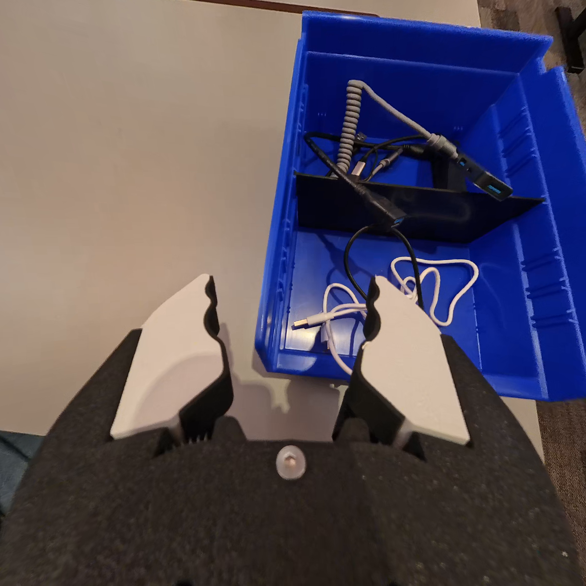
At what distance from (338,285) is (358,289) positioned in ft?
0.118

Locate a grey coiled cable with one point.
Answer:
(349, 127)

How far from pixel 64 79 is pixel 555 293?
0.569 metres

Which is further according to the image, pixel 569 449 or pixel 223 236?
pixel 569 449

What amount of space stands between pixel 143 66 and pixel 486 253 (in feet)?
1.550

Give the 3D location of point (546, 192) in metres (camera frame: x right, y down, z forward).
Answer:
(0.199, -0.079, 0.193)

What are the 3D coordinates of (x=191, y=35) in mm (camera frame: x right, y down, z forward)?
(-142, -360, 344)

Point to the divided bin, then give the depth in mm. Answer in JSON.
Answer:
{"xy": [523, 285], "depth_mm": 201}

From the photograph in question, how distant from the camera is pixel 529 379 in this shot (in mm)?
182

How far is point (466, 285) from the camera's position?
0.824ft

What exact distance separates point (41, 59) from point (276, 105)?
31.3 cm

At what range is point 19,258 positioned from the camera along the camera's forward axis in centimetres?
24.4

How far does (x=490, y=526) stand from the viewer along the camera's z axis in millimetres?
42

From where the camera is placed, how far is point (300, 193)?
21.3 cm

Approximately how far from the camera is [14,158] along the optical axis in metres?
0.277

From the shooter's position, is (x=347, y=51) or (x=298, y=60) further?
(x=347, y=51)

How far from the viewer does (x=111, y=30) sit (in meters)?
0.340

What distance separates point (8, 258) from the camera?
24.3cm

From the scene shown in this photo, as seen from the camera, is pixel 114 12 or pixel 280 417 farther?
pixel 114 12
